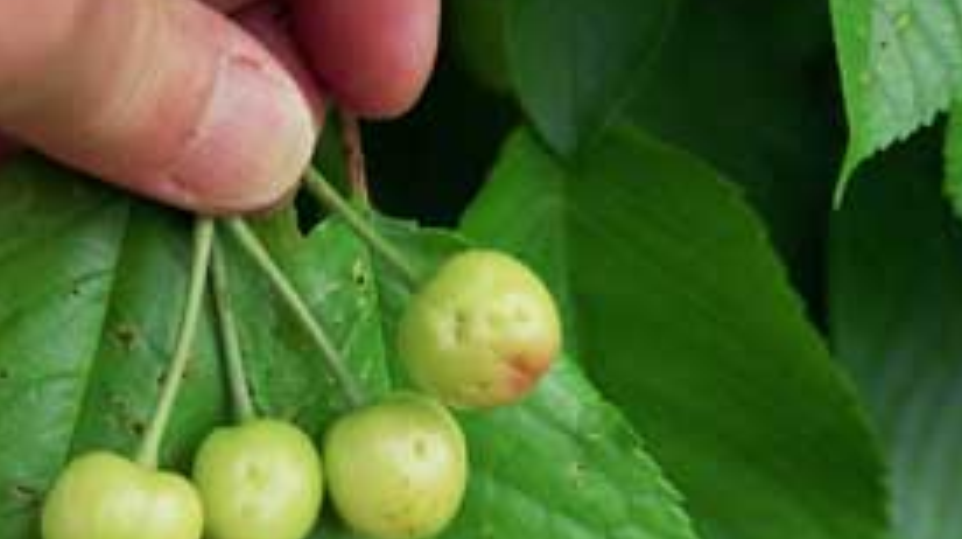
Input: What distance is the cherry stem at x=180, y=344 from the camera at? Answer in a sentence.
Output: From the viewpoint of this photo, the cherry stem at x=180, y=344 is 46.7 centimeters away.
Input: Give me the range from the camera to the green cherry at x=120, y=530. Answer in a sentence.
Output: The z-distance from the camera to the green cherry at x=120, y=530 is 45.2 centimeters.
